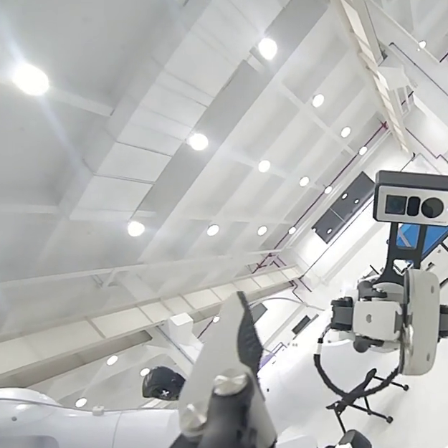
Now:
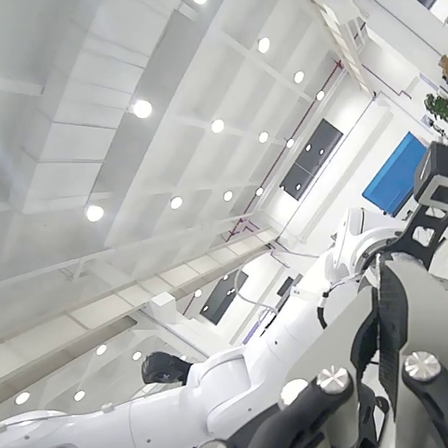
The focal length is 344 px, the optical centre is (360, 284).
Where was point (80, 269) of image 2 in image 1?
[111, 278]
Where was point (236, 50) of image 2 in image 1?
[293, 102]
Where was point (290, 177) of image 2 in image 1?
[323, 221]
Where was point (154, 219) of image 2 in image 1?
[189, 243]
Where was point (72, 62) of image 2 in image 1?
[143, 92]
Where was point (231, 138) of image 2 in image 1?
[275, 179]
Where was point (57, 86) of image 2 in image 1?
[125, 111]
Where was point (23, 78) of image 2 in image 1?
[96, 99]
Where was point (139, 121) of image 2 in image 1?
[194, 152]
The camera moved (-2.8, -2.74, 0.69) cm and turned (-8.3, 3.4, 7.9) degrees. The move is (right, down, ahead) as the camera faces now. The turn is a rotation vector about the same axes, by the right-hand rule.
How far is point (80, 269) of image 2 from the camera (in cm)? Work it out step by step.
In image 1: (111, 278)
Lens distortion: too large to triangulate
Depth ≈ 467.9 cm
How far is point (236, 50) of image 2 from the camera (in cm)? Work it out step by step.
In image 1: (293, 102)
Lens distortion: too large to triangulate
Depth ≈ 464.9 cm
